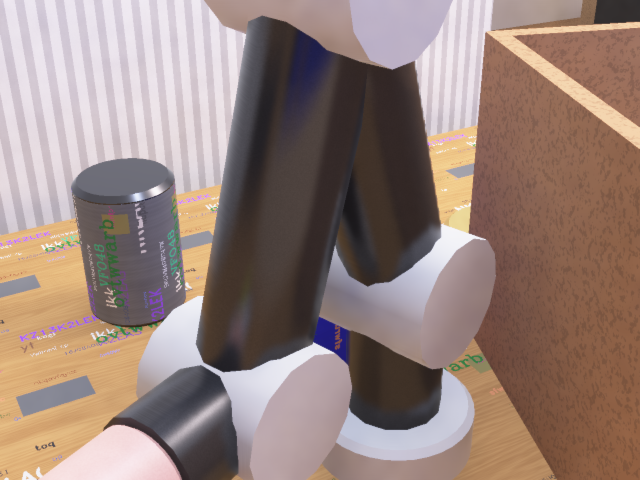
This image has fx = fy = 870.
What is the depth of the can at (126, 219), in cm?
65.2
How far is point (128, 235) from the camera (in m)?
0.611
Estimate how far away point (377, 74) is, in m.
0.362
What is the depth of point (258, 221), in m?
0.373
